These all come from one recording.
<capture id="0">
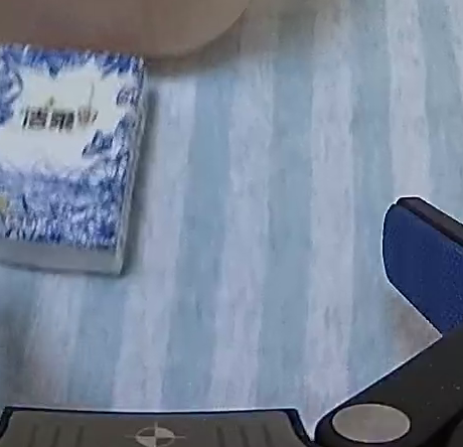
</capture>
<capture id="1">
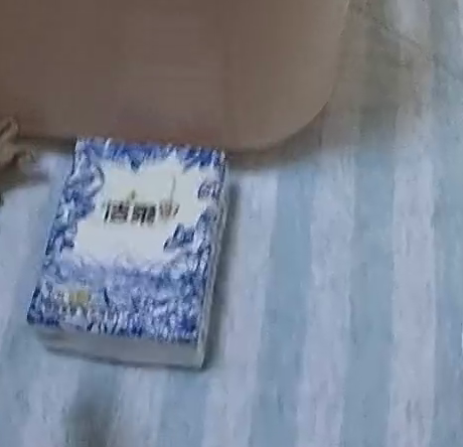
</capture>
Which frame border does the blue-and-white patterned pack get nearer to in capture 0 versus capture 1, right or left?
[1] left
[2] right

1

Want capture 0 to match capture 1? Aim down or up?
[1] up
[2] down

1

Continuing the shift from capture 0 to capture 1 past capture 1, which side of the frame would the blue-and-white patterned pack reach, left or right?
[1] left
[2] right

2

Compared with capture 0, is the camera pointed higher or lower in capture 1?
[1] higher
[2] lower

1

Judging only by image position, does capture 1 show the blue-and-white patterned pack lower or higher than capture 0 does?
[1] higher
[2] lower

2

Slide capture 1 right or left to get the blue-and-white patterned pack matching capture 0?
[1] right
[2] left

2

